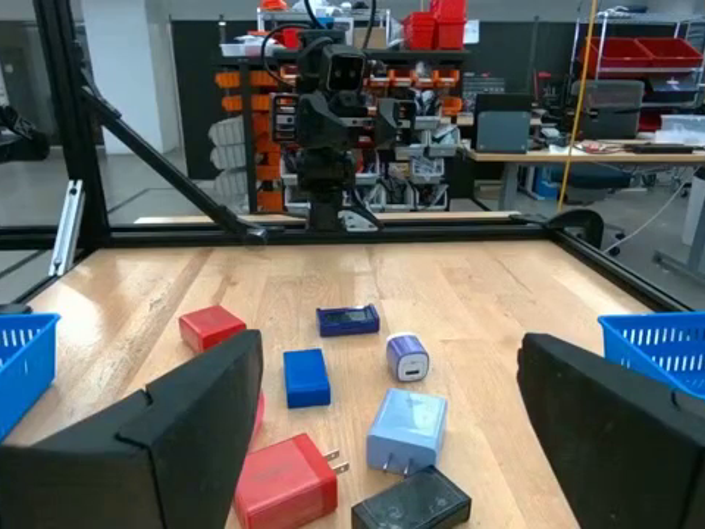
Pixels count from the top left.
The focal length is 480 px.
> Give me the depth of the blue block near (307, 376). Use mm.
384 millimetres
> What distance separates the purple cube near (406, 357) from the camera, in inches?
15.5 inches
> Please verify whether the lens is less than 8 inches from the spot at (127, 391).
no
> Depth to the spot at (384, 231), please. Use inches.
29.8 inches
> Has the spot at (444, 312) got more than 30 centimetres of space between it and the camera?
yes
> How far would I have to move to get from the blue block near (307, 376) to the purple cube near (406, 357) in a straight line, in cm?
8.2 centimetres
